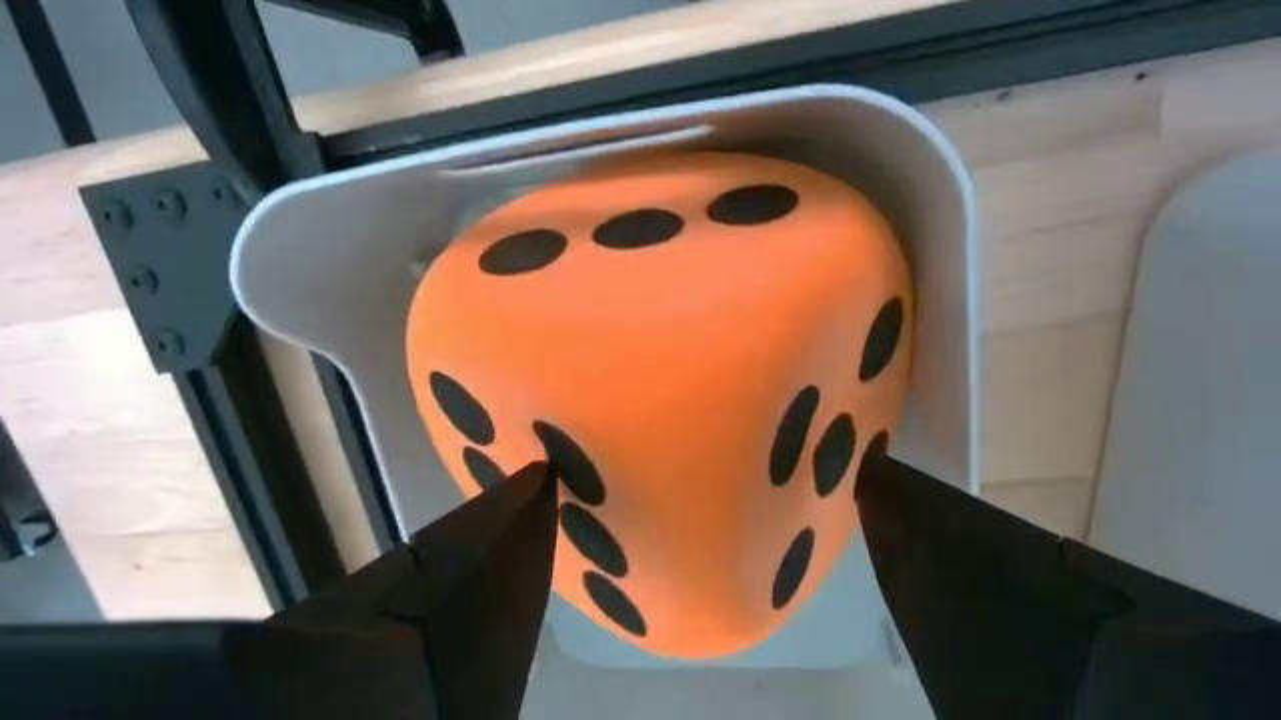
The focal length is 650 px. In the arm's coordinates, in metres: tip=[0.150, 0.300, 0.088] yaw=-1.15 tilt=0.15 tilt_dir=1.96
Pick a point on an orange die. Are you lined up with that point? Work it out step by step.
Orange die: at (661, 403)
Spot straight below the gripper: (705, 480)
Gap right in the picture ≈ -0.005 m
Gap up in the picture ≈ 0.020 m
Picture right, in the arm's axes = (cos(yaw), sin(yaw)) = (cos(-1.15), sin(-1.15)) = (0.408, -0.913)
Picture up, in the arm's axes = (-sin(yaw), cos(yaw)) = (0.913, 0.408)
Move = gap right × picture right + gap up × picture up = -0.005 × (0.408, -0.913) + 0.020 × (0.913, 0.408) = (0.016, 0.013) m
New position = tip + move = (0.150, 0.300) + (0.016, 0.013) = (0.166, 0.313) m
Distance to move = √(0.016² + 0.013²) = 0.021 m
Lined up (within 0.02 m)? 0.021 ≥ 0.02, so no
